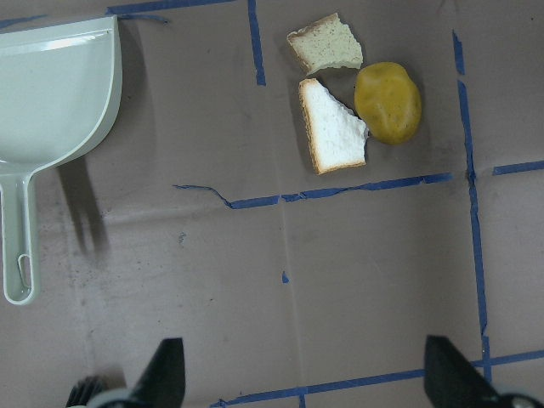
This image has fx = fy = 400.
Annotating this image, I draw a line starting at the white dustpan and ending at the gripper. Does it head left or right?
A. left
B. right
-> B
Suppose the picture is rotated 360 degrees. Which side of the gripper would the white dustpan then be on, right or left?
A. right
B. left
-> B
